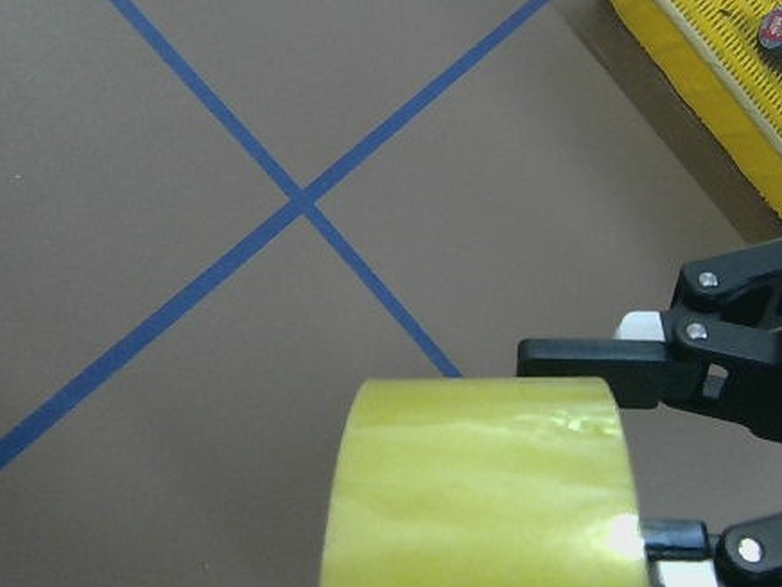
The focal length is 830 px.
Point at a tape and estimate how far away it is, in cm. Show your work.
Position in the image: (485, 544)
Edges: (329, 526), (637, 526)
Size in pixels = 637 - 329 = 308 px
Actual size ≈ 5.4 cm
Distance from the camera = focal length · actual size / size in pixels = 830 · 5.4 / 308 = 14.6 cm
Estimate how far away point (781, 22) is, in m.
0.784
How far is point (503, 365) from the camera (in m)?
0.513
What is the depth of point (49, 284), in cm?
39.0
